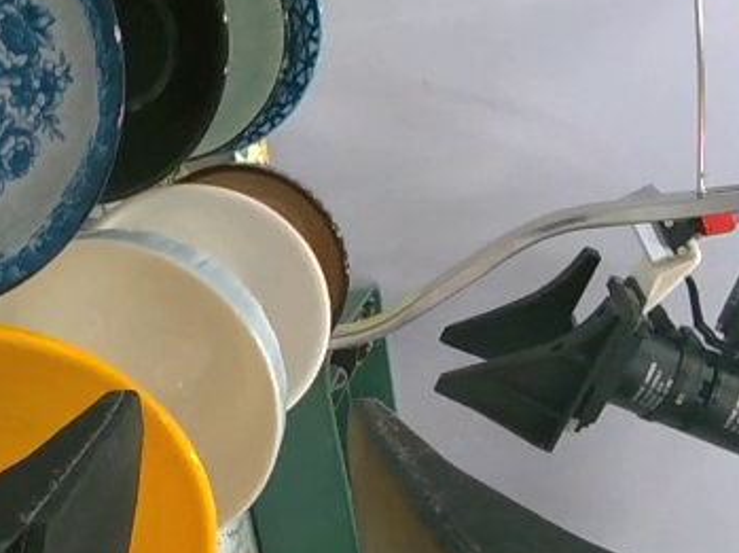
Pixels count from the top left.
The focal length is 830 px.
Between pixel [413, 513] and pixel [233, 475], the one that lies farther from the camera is pixel [233, 475].
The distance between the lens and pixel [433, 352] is 0.823 m.
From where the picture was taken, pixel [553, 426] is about 0.530 m away.
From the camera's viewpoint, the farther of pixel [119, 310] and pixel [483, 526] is pixel [119, 310].
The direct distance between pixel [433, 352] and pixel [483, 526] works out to 0.738 m.
